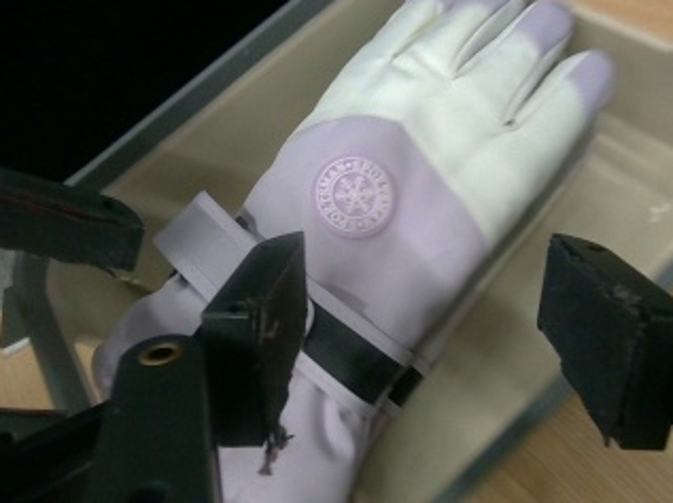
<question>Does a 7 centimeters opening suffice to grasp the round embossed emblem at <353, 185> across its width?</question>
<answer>Yep</answer>
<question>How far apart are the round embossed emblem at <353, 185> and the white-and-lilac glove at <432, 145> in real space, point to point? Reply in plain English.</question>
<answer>The 3D distance between the round embossed emblem at <353, 185> and the white-and-lilac glove at <432, 145> comes to 3.3 centimeters.</answer>
